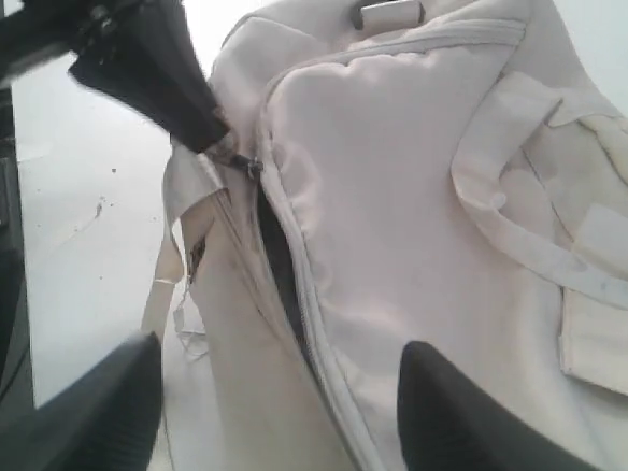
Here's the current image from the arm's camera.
In the wrist camera image, the vertical offset of the zip at (467, 32) from the gripper's pointing line is 74 millimeters up.
The lateral move that lines the hand up with the zip at (467, 32) is 125 millimeters right.
